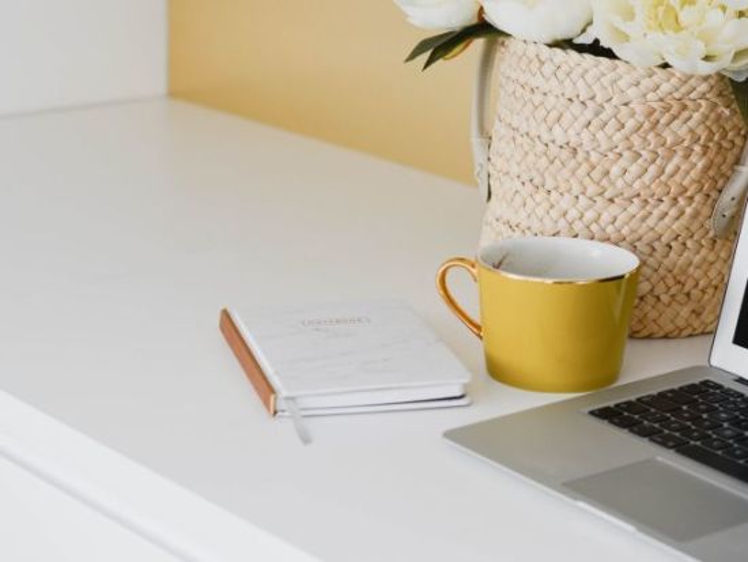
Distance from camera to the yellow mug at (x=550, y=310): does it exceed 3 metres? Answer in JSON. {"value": false}
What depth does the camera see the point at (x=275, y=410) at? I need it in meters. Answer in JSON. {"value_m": 1.2}
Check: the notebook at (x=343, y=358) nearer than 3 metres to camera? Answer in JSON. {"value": true}
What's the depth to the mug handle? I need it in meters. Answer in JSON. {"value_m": 1.3}
